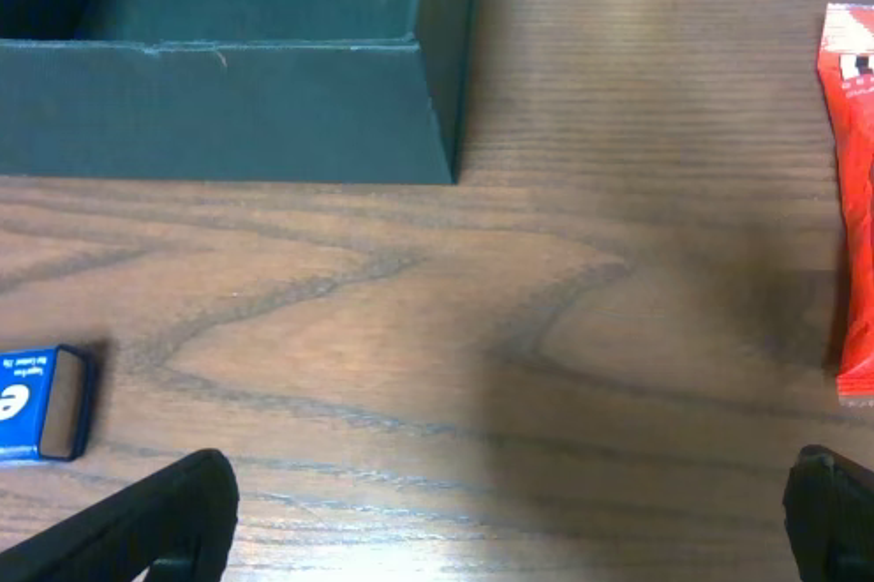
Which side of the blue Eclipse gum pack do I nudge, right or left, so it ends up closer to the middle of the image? Left.
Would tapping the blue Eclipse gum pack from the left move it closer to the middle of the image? Yes.
